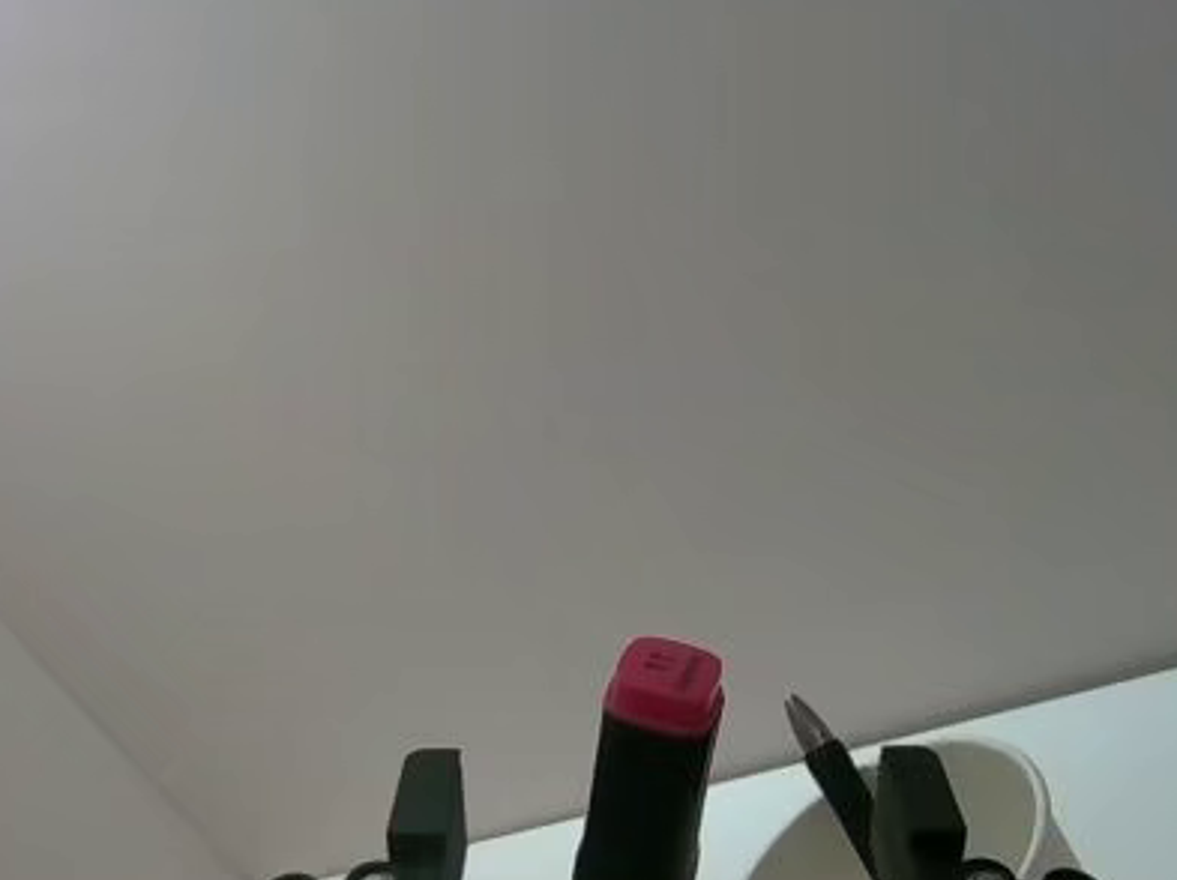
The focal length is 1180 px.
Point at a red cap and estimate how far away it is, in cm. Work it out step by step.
Pixel: (666, 686)
Endpoints: (617, 670), (719, 704)
Size in the image = sqrt((719 - 617)^2 + (704 - 670)^2) = 108 px
Real size: about 1.3 cm
Distance from the camera = focal length * real size / size in the image = 1180 * 1.3 / 108 = 14.2 cm
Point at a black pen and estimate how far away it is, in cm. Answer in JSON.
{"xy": [825, 761], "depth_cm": 31.8}
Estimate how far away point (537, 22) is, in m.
0.44
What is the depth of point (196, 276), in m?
0.61
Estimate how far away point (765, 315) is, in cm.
46.5
